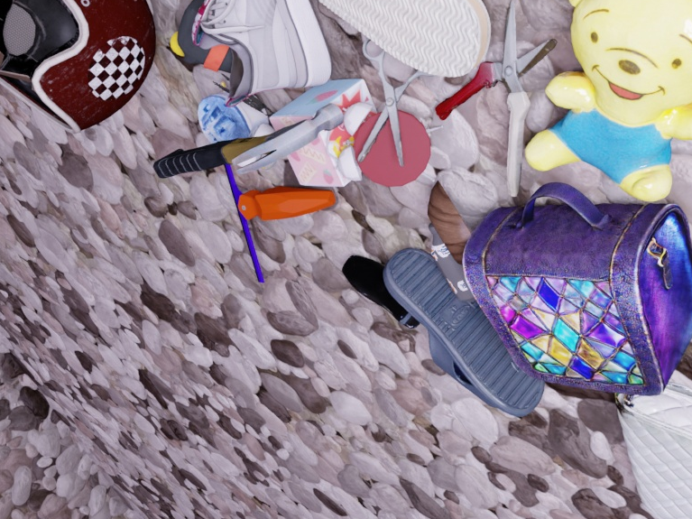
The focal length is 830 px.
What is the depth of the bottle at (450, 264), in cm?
101.9
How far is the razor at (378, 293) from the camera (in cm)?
114.5
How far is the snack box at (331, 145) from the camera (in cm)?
97.0
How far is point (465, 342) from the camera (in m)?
1.03
